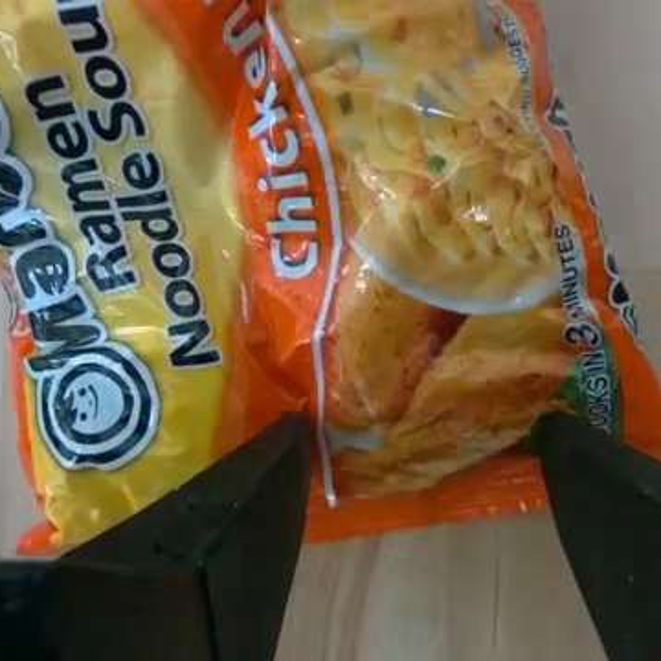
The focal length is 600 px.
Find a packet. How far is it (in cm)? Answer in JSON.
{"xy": [285, 210], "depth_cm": 9.6}
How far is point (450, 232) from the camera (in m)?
0.092
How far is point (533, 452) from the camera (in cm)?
10.6
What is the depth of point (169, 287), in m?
0.096
